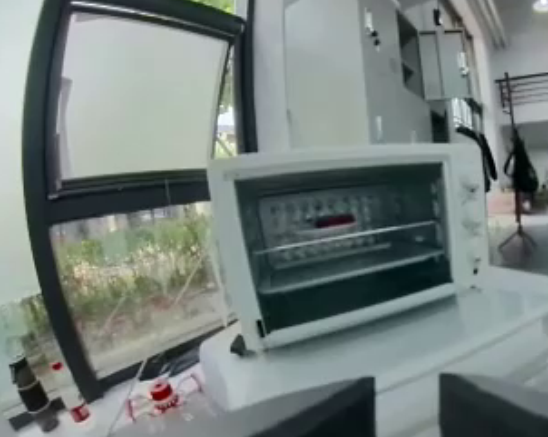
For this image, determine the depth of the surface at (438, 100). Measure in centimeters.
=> 116.3
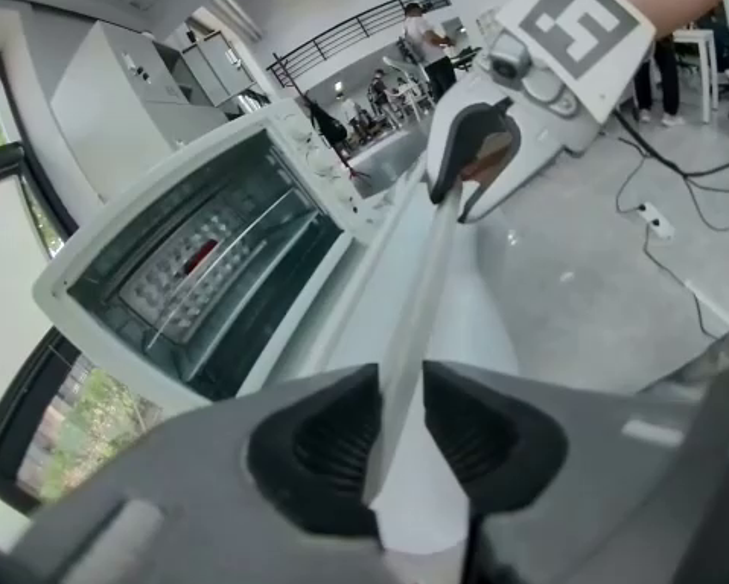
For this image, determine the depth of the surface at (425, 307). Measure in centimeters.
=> 12.2
